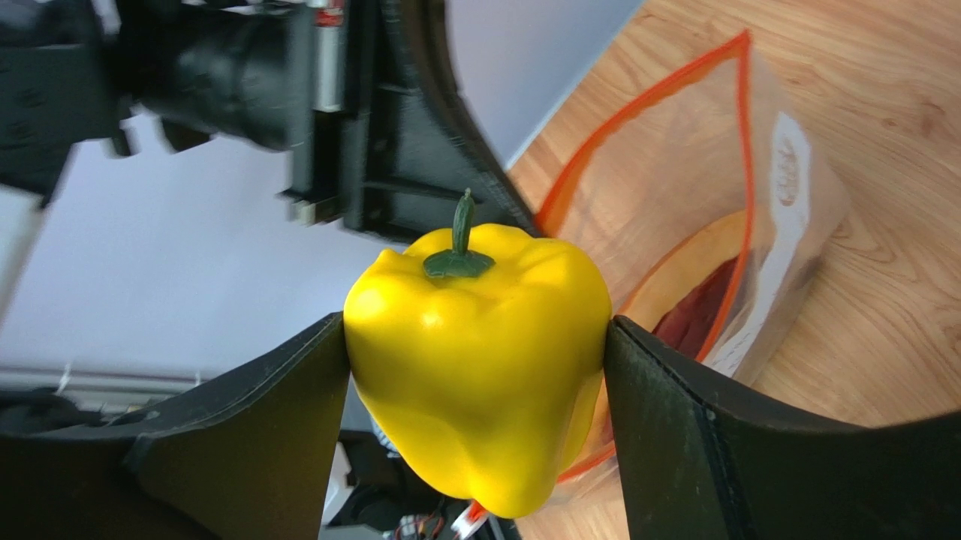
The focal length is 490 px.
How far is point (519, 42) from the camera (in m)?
0.546
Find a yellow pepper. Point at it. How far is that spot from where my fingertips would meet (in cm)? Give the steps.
Where the fingertips would meet: at (472, 324), depth ≈ 14.9 cm
Yellow pepper: at (480, 337), depth ≈ 11.9 cm
Ahead = object depth − fingertip depth = 11.9 − 14.9 = -3.0 cm
Right of the fingertips ≈ 0.2 cm
Down from the fingertips ≈ 0.0 cm
Distance = √(ahead² + right² + down²) = √((-3.0)² + 0.2² + 0.0²) = 3.0 cm
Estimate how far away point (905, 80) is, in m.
0.328
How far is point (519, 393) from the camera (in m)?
0.120
